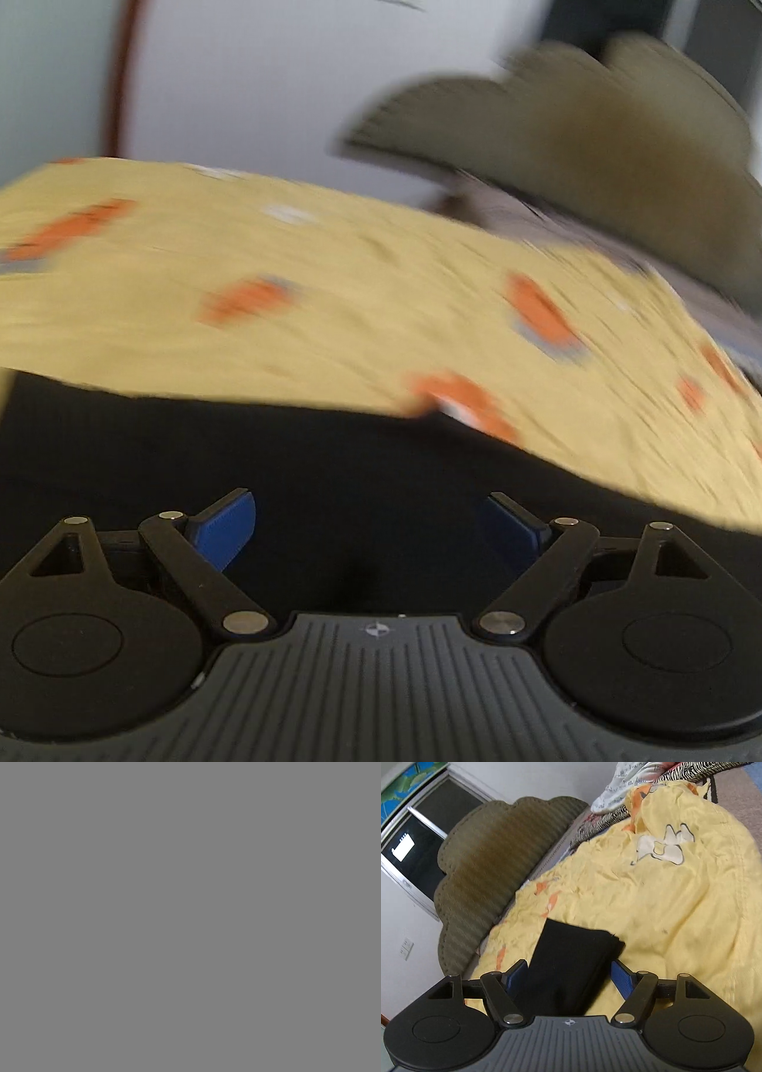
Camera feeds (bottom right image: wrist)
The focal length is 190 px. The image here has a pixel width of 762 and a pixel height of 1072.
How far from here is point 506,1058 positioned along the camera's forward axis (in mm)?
37

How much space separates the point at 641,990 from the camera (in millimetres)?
75

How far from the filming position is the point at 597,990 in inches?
5.66

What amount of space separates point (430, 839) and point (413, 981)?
1174 millimetres

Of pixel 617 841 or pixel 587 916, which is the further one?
pixel 617 841

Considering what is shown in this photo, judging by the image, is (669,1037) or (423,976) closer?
(669,1037)

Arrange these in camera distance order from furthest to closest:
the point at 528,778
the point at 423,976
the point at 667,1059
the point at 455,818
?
the point at 528,778
the point at 455,818
the point at 423,976
the point at 667,1059

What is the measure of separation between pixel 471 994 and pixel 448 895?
1.407 metres

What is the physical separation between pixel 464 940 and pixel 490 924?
0.763 ft

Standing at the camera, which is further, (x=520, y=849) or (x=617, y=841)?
(x=520, y=849)

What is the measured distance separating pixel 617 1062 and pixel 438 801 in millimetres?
1992

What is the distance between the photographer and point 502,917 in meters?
1.335

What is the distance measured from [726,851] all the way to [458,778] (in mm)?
2058

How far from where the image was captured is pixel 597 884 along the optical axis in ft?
0.878

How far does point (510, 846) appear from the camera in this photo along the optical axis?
1.377 metres

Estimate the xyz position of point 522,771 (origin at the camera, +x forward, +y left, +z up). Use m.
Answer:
(1.415, 0.474, 1.424)

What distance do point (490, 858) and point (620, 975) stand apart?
1.449 m

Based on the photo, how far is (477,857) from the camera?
4.148 ft

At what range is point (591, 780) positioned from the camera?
4.759 ft

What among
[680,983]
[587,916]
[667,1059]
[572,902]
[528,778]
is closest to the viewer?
[667,1059]

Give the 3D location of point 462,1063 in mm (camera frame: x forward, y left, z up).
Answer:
(32, 29, -38)

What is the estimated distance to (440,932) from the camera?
1.161 metres

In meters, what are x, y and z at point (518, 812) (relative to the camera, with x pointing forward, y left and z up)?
(1.403, 0.449, 0.902)
